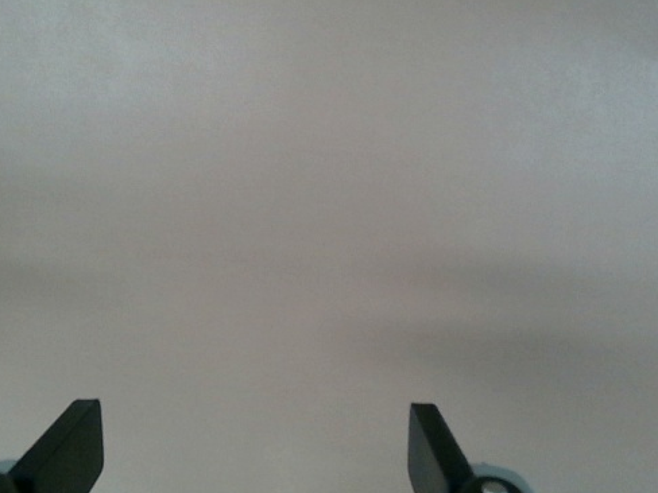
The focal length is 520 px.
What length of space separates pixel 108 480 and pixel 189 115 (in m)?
0.44

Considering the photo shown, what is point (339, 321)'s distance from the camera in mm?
581

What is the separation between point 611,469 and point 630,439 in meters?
0.04

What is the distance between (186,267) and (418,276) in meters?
0.25

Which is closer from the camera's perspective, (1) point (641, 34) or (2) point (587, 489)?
(1) point (641, 34)

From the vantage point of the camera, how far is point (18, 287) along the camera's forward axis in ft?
1.85

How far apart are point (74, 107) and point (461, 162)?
408 mm

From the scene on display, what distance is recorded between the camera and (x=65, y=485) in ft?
0.41

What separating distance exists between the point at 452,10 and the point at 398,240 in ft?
0.78

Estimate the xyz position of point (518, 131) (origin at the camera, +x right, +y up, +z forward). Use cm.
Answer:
(19.4, 11.9, 54.2)

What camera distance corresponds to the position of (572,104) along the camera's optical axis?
1.764 feet

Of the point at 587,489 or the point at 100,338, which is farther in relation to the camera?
the point at 587,489

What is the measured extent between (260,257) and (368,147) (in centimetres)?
16.4

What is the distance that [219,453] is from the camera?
2.011ft

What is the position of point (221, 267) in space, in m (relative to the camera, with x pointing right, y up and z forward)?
(-0.117, -0.022, 0.565)

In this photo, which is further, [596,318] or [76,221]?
[596,318]

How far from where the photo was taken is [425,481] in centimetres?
13.6

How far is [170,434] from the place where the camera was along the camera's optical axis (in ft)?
1.99

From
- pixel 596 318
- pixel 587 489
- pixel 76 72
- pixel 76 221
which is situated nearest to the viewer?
pixel 76 72

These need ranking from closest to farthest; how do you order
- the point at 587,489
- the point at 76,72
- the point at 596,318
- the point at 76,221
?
the point at 76,72 < the point at 76,221 < the point at 596,318 < the point at 587,489

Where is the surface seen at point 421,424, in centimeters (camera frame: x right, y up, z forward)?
(2.4, -4.6, 13.9)

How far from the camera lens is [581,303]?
0.58m

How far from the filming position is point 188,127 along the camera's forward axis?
53.2cm
